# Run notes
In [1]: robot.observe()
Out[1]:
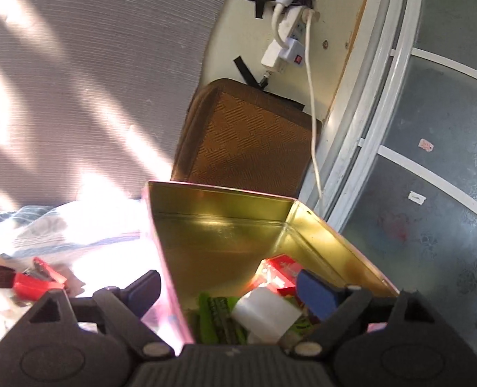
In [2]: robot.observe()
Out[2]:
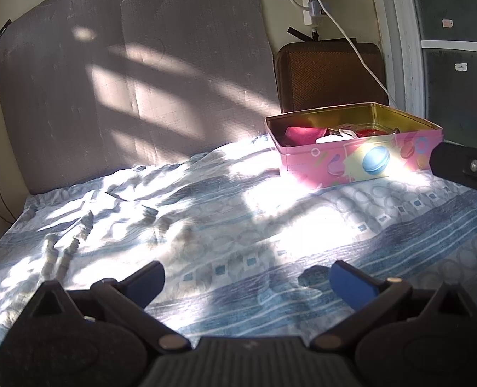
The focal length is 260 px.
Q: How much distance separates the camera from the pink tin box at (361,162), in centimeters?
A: 35.7 cm
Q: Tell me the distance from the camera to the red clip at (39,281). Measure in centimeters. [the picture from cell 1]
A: 17.8 cm
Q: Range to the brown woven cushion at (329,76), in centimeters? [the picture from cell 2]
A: 62.6 cm
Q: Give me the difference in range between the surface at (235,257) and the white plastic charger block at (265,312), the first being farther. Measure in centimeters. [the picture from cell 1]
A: 16.6 cm
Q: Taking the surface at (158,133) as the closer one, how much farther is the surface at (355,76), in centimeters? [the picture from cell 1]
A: 16.7 cm
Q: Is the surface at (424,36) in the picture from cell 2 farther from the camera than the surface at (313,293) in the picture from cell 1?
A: Yes
